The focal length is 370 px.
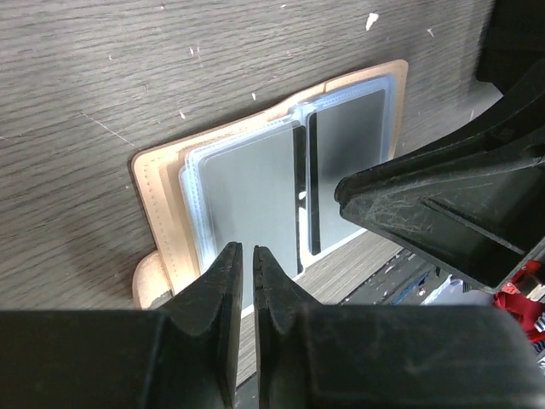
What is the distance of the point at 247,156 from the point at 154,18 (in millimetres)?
62

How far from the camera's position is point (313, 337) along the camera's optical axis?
3.3cm

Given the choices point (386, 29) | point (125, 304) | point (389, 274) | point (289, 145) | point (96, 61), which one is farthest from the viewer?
point (389, 274)

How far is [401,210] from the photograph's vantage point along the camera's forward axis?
0.171 m

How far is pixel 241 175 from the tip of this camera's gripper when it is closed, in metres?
0.032

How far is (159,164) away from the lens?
132mm

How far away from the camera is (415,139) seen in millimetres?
269

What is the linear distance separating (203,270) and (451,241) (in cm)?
11.7

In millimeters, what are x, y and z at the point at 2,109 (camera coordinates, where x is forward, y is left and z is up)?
(95, 73, 26)

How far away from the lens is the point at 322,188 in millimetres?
194

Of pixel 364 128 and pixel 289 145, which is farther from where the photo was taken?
pixel 364 128

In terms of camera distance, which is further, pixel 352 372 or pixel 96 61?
pixel 96 61

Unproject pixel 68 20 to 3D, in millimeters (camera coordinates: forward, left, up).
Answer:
(99, 57, 51)

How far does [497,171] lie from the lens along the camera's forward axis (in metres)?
0.153

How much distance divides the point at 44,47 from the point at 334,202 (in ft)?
0.500

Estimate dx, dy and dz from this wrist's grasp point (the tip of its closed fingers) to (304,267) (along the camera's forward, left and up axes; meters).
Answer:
(0.063, -0.029, -0.017)

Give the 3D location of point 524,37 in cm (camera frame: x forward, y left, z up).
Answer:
(26.5, -17.5, 11.6)

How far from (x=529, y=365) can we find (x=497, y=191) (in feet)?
0.504

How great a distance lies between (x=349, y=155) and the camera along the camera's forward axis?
200mm

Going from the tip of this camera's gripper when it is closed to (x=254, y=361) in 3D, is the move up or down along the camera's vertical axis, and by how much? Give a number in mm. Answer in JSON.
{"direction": "down", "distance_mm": 79}

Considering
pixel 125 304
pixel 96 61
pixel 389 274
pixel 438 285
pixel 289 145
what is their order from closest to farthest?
pixel 96 61, pixel 125 304, pixel 289 145, pixel 389 274, pixel 438 285

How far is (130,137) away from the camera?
0.403ft

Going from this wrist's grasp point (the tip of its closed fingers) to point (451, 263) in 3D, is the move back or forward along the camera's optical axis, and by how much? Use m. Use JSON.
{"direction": "forward", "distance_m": 0.030}

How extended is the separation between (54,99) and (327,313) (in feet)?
0.345

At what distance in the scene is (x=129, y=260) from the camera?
0.140 metres

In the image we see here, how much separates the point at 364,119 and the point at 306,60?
0.050 m

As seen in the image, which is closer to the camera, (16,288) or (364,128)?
(16,288)
